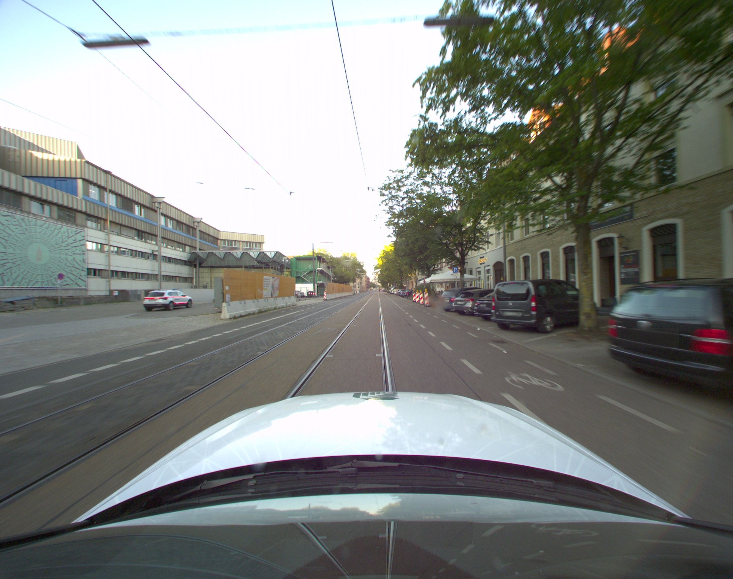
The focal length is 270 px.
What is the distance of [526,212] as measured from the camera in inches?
339

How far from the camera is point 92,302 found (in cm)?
2770

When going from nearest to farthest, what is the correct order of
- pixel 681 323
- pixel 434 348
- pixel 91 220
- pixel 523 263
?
1. pixel 681 323
2. pixel 434 348
3. pixel 523 263
4. pixel 91 220

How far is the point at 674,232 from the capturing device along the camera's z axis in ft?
32.7

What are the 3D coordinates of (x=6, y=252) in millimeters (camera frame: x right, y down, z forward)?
(-30097, -2891, 22594)

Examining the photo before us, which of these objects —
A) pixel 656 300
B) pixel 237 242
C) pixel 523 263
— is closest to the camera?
pixel 656 300

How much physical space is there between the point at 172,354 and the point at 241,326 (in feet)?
19.5

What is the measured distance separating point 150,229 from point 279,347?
4565 centimetres

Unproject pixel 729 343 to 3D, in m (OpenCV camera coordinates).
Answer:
(4.42, 0.68, 3.39)

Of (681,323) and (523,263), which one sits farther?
(523,263)

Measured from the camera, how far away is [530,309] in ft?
28.8

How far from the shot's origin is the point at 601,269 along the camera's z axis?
13313 mm

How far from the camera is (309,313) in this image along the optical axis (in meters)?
18.7

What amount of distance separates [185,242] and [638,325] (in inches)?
2374

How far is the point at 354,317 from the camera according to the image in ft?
51.4

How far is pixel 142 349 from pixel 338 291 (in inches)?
2016

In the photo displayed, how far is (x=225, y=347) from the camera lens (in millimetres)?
7880

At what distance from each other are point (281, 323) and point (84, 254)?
104ft

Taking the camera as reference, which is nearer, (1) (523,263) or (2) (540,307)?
(2) (540,307)

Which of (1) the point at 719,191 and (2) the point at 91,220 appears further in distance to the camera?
(2) the point at 91,220

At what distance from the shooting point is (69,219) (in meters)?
28.4

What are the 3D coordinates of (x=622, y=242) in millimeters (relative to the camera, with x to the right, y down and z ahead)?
(10661, -1909, 11644)

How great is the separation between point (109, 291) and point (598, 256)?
46415 millimetres
